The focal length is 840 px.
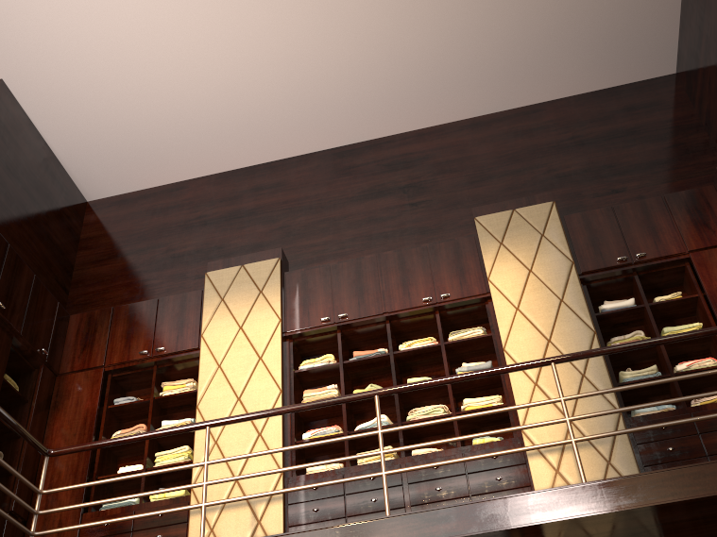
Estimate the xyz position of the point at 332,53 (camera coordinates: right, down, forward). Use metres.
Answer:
(-0.22, -1.76, 6.78)

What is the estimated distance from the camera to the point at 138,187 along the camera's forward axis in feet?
25.5

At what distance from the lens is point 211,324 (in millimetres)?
6136

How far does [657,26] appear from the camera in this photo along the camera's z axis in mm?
6796

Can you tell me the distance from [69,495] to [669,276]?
4.30 m

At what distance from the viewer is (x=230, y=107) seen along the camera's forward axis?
23.4 ft

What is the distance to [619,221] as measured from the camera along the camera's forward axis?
593 centimetres

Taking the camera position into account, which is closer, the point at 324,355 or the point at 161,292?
the point at 324,355

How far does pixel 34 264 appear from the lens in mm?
6713

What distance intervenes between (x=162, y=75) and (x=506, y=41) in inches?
112

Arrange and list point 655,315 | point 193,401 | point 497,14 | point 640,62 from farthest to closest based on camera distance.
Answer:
point 640,62, point 497,14, point 193,401, point 655,315

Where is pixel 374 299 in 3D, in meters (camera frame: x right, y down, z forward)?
(0.12, 0.22, 6.01)

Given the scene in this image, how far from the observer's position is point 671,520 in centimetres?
405

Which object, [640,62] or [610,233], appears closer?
[610,233]

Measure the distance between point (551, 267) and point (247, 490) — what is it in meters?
2.49

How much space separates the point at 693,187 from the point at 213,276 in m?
3.75

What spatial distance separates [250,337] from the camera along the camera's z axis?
598cm

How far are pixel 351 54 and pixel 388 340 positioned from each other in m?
2.46

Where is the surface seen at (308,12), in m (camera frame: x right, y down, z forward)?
(-0.39, -2.00, 6.47)

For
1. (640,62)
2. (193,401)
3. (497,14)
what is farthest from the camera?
(640,62)

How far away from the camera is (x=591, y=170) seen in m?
6.72

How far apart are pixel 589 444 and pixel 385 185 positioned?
119 inches
